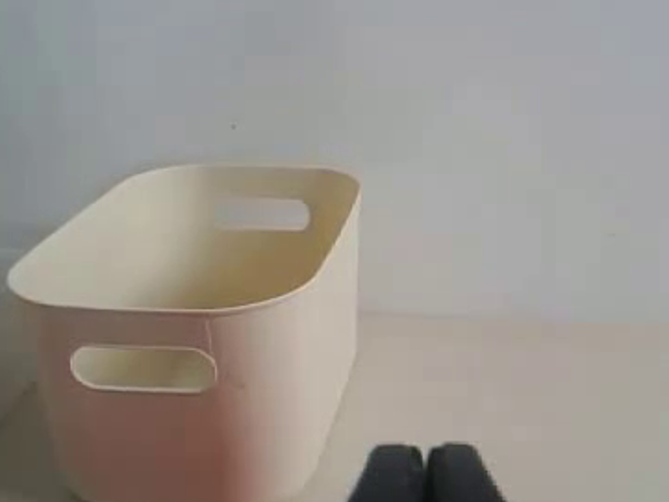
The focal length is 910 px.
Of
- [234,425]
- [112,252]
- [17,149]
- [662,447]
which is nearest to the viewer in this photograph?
[234,425]

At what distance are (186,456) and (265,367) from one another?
0.243 feet

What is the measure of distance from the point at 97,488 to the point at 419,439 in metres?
0.200

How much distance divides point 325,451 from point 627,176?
307 mm

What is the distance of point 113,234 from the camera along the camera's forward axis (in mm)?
650

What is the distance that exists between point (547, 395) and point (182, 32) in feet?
1.252

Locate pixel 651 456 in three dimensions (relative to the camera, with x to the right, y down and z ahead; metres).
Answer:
(0.201, 0.131, 0.567)

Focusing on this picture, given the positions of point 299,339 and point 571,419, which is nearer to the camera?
point 299,339

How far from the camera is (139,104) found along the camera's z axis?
2.421 ft

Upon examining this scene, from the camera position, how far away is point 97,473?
0.544 metres

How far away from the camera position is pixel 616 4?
629 millimetres

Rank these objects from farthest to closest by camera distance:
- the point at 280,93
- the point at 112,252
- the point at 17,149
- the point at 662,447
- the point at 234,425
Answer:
the point at 17,149 > the point at 280,93 > the point at 112,252 > the point at 662,447 > the point at 234,425

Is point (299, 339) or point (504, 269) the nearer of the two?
point (299, 339)

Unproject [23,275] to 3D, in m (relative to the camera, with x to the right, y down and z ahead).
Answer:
(-0.176, 0.014, 0.541)

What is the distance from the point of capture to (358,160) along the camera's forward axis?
72.0 cm

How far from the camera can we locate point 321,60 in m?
0.691

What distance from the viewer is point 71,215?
79.4cm

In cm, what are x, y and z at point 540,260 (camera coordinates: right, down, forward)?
(16.6, 0.7, 72.4)

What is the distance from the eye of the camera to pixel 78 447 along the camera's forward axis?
1.766 ft

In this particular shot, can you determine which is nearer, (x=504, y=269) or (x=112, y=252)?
(x=112, y=252)

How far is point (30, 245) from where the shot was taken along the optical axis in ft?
2.672

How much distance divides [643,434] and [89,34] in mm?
500

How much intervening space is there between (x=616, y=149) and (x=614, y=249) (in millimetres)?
84
